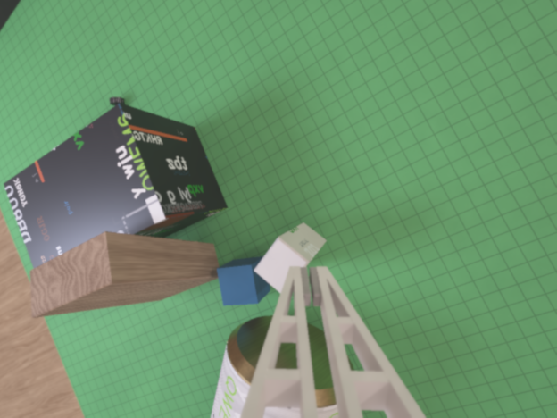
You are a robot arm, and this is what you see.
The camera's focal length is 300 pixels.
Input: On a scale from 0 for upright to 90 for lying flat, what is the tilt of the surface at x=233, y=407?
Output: 62 degrees
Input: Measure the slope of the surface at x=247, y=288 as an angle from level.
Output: 0 degrees
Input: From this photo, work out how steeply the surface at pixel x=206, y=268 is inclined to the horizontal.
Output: 90 degrees
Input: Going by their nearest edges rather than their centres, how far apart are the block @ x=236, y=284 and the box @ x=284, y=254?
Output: 0.015 m
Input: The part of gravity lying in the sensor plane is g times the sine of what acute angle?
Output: 18 degrees
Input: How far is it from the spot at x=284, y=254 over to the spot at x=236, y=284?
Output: 0.056 m
